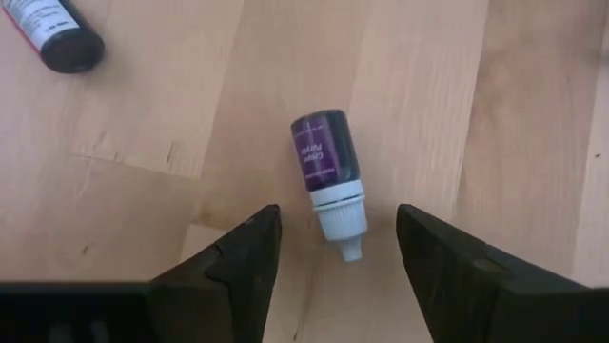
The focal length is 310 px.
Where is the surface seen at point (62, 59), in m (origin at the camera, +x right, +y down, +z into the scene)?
(-0.080, -0.037, 0.101)

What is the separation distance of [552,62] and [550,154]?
0.120 feet

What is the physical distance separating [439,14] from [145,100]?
0.377ft

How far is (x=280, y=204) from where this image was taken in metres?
0.110

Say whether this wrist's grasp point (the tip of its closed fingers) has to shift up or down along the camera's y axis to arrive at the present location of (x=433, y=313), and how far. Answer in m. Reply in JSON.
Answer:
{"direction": "down", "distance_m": 0.019}

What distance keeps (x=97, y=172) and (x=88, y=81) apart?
33 millimetres

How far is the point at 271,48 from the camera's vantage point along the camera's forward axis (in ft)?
0.373

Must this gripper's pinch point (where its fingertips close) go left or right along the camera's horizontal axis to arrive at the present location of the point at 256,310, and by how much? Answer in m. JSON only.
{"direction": "left", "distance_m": 0.024}

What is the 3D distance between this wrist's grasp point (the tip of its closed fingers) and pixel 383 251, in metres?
0.021

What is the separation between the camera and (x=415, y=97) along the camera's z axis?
11.6cm

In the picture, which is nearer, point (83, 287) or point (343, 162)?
point (83, 287)

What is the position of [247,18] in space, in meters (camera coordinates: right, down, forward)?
(-0.021, -0.057, 0.114)

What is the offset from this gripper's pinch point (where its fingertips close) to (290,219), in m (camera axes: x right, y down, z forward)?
(-0.015, -0.002, 0.001)

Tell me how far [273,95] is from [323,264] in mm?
63

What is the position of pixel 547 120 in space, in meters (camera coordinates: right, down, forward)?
(0.094, -0.020, 0.118)

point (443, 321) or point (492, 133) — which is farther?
point (492, 133)

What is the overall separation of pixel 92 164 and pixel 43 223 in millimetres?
26

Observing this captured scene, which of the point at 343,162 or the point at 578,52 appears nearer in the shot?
the point at 343,162

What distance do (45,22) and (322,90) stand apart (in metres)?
0.089

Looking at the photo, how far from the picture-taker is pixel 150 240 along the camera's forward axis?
0.107 metres

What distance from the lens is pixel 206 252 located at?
69mm

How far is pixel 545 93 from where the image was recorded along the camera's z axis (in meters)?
0.119

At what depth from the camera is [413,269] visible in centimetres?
9.1

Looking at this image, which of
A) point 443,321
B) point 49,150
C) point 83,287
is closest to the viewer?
point 83,287

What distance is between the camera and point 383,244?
111 millimetres

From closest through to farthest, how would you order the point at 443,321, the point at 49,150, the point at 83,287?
the point at 83,287 < the point at 443,321 < the point at 49,150

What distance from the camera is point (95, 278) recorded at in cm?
10.5
